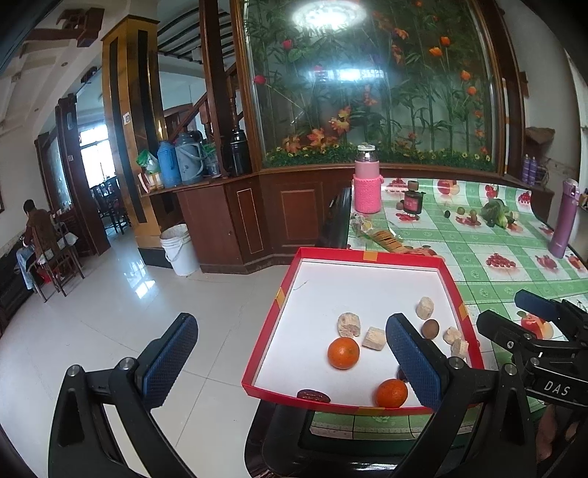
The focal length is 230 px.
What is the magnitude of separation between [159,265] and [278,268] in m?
1.192

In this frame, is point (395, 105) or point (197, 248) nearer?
point (395, 105)

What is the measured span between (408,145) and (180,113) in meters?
4.746

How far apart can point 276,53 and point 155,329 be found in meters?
1.996

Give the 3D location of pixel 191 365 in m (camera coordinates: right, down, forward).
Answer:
(-0.539, 0.627, 1.013)

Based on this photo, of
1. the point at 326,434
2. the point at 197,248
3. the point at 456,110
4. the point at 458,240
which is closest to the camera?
the point at 326,434

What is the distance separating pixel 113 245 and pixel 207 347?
2770 mm

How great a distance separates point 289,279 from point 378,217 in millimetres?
362

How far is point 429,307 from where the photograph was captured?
25.2 centimetres

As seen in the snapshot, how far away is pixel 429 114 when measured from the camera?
3.575 feet

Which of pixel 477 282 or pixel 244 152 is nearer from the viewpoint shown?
pixel 477 282

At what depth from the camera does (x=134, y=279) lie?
179.3 cm

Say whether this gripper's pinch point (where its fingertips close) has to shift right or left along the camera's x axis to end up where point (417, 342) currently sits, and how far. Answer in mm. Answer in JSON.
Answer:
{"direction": "right", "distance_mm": 52}

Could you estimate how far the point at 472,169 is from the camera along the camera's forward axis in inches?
43.98

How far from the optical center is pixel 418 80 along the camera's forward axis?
3.221 feet

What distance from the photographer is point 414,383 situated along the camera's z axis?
0.070 m

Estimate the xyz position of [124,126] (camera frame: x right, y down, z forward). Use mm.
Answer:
(-1394, -1014, 1295)

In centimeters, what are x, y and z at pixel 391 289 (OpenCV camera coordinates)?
(15.4, 6.3, 32.2)

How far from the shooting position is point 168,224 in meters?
1.834

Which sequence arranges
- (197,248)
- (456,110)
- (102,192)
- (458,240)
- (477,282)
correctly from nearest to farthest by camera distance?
1. (477,282)
2. (458,240)
3. (456,110)
4. (197,248)
5. (102,192)

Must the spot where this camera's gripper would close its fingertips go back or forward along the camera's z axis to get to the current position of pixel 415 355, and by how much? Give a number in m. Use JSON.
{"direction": "back", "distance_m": 0.057}

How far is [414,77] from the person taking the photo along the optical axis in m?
0.975

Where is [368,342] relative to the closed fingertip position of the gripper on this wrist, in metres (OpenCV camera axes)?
(0.087, 0.072, 0.100)

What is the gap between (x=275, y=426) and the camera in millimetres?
173

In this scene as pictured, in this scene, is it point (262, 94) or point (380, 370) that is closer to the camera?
point (380, 370)

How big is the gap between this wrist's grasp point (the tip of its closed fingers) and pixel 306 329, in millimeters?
160

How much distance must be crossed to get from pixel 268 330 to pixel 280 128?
141.5 cm
